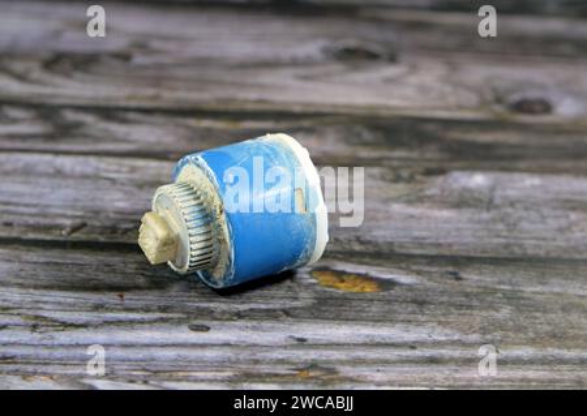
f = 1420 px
Operator: For this image, determine the depth of the point at (457, 103). Use millimetres. Tell me briefly.
Robot: The camera is 531 mm from the point at (457, 103).
Operator: does the point at (149, 297) sit further than 590 mm away from the lens
Reply YES or NO.
Robot: NO.
Operator: Could you estimate how far the blue cylindrical body is from the camera? Use millimetres. Tell me briefly.
Robot: The depth is 376 mm.
Operator: the depth at the blue plastic cartridge? Use millimetres. Tell me briefly.
Robot: It's 374 mm away.
Operator: How far is it from the blue cylindrical body seen at (261, 206) over to the blue plastic cartridge seen at (239, 213)? Use millimetres. Tell me briefly.
Robot: Best guess: 7 mm.
Operator: The point at (149, 297) is how far from the point at (41, 204)? Use millimetres. Tell me briefly.
Robot: It's about 66 mm.
